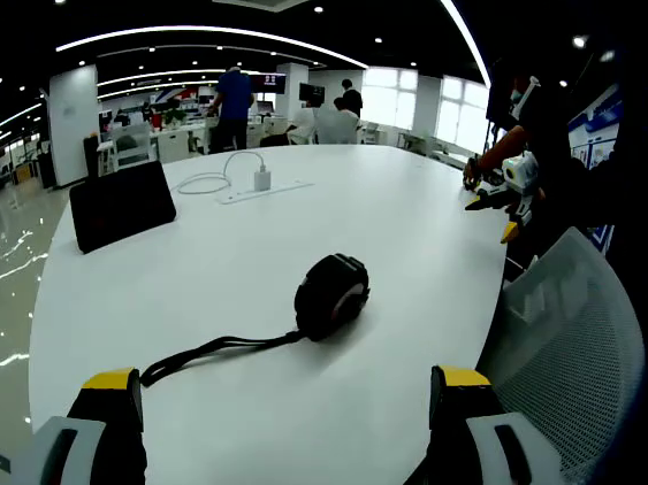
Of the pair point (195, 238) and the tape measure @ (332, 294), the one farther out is point (195, 238).
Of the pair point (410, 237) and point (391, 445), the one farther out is point (410, 237).
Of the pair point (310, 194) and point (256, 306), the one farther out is point (310, 194).
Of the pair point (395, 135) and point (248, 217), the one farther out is point (395, 135).
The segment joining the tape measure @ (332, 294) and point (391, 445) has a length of sixteen centimetres.
